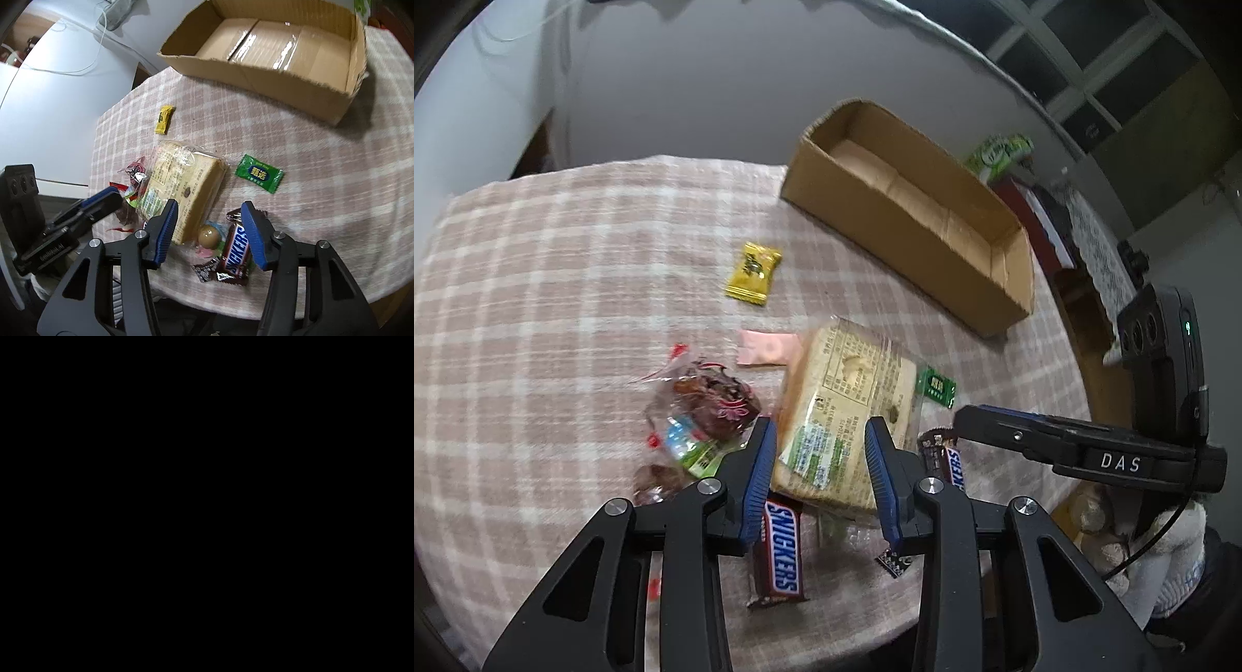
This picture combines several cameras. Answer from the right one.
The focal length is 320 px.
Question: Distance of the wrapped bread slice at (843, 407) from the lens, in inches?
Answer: Approx. 7.0 inches.

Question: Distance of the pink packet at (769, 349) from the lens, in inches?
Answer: Approx. 8.0 inches.

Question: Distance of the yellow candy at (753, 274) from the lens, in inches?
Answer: Approx. 8.4 inches.

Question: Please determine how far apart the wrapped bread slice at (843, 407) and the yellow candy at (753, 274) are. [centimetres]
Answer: Approx. 10.9 centimetres.

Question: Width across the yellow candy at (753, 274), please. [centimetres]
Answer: Approx. 2.9 centimetres.

